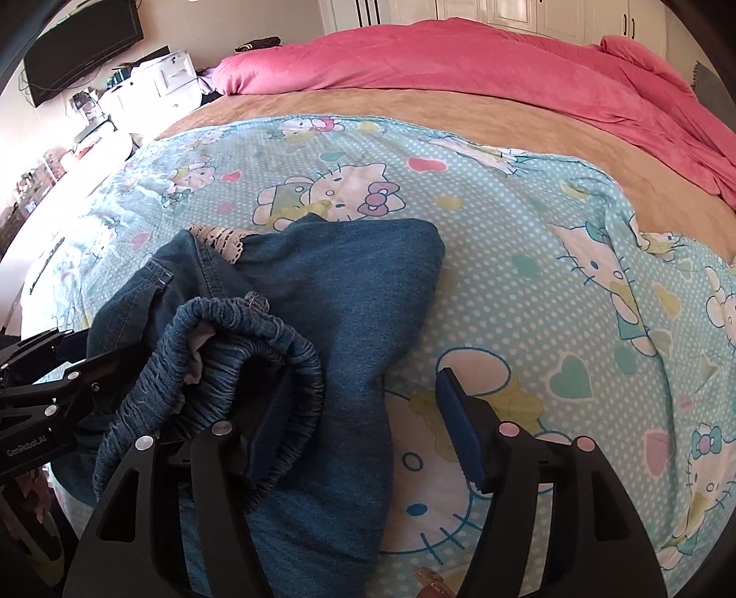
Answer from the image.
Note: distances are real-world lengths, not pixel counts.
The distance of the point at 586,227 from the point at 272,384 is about 0.24 m.
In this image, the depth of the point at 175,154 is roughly 0.37 m.
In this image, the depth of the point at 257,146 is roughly 0.31 m.
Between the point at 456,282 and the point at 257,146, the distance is 0.31 m.
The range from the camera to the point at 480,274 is 0.15 m.
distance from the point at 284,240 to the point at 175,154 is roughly 0.44 m
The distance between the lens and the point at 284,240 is 0.15 m.
